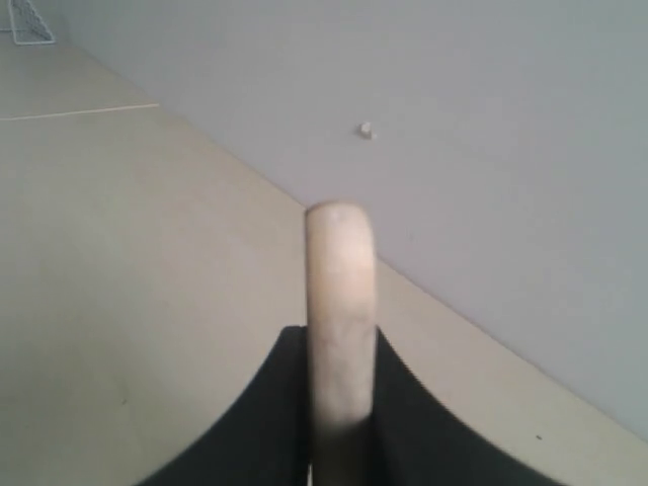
**Any idea how far pixel (371, 380) is from pixel (39, 256)? I need it in cm. Return JSON.**
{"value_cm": 47.5}

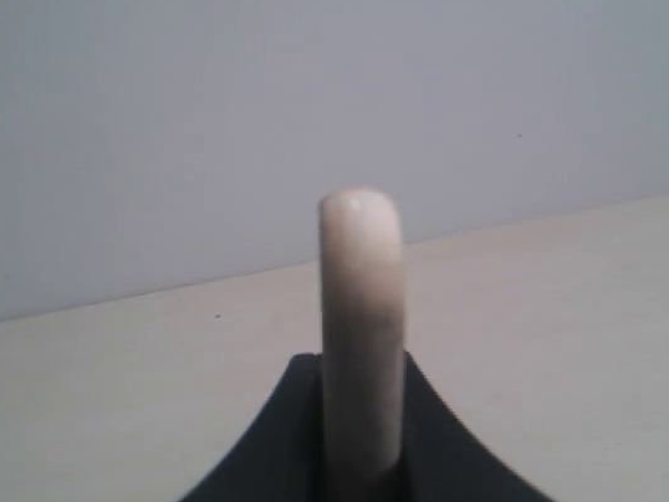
**Any idea how far pixel (202, 37) is from pixel (202, 95)? I need it in cm. Return JSON.**
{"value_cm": 4.4}

